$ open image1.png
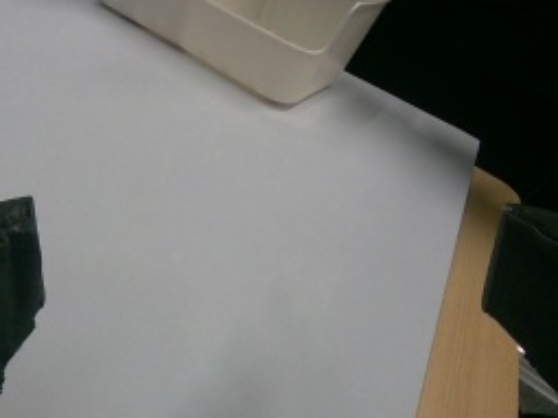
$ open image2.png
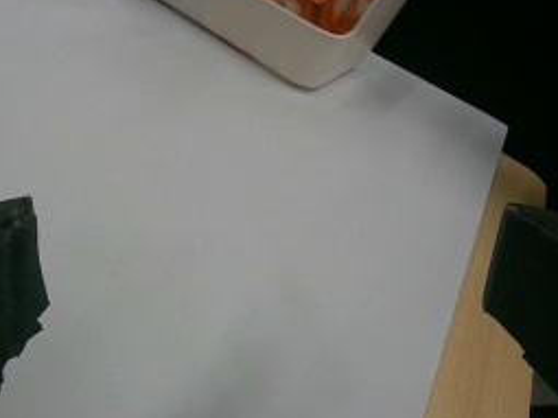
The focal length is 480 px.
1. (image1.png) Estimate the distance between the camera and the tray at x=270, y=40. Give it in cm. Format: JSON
{"answer_cm": 35.1}
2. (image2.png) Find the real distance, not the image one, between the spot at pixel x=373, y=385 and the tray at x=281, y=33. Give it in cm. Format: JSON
{"answer_cm": 26.0}
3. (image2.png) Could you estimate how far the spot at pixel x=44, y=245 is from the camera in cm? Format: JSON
{"answer_cm": 18.2}
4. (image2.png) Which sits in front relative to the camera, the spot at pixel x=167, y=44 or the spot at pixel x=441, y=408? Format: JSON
{"answer": "spot at pixel x=441, y=408"}
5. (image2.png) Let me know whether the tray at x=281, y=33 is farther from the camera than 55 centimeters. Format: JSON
{"answer": false}
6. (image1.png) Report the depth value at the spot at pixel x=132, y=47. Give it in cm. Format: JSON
{"answer_cm": 36.7}
